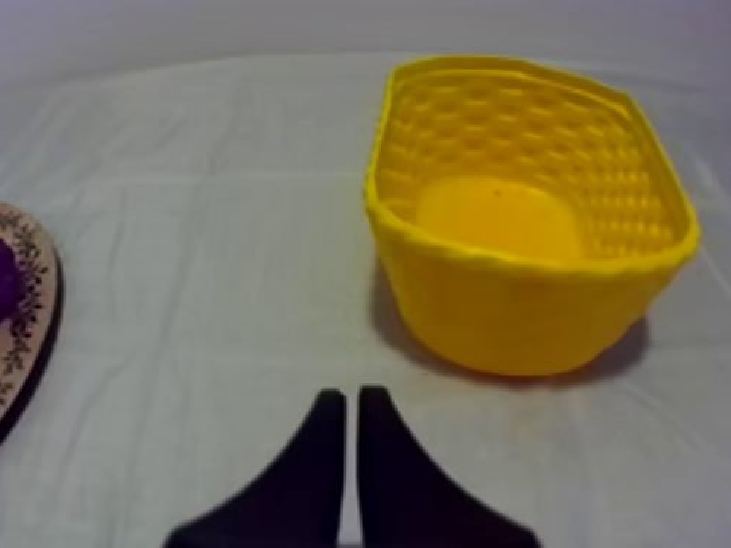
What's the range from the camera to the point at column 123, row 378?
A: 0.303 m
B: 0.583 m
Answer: A
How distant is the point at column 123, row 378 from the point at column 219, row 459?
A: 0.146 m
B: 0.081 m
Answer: B
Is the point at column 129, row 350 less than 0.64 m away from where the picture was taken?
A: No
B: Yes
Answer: B
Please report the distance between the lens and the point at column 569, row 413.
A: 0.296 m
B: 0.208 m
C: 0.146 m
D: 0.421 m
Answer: A
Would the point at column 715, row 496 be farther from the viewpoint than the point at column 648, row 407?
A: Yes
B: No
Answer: B
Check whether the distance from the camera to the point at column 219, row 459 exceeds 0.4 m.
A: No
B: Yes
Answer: A
